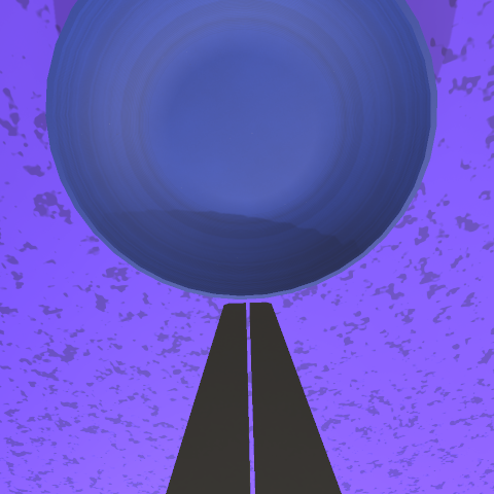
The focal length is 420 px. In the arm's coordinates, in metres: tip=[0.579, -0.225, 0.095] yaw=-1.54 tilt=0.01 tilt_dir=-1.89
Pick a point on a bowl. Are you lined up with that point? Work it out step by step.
Bowl: at (241, 135)
Where the gripper would land: (242, 142)
Offset right in the picture ≈ 0.000 m
Offset up in the picture ≈ 0.004 m
Picture right, in the arm's axes = (cos(yaw), sin(yaw)) = (cos(-1.54), sin(-1.54)) = (0.031, -1.000)
Picture up, in the arm's axes = (-sin(yaw), cos(yaw)) = (1.000, 0.031)
Move = offset right * picture right + offset up * picture up = 0.000 * (0.031, -1.000) + 0.004 * (1.000, 0.031) = (0.004, 0.000) m
New position = tip + move = (0.579, -0.225) + (0.004, 0.000) = (0.583, -0.225) m
Length of the move = sqrt(0.004^2 + 0.000^2) = 0.004 m
Lined up (within 0.02 m)? 0.004 < 0.02, so yes
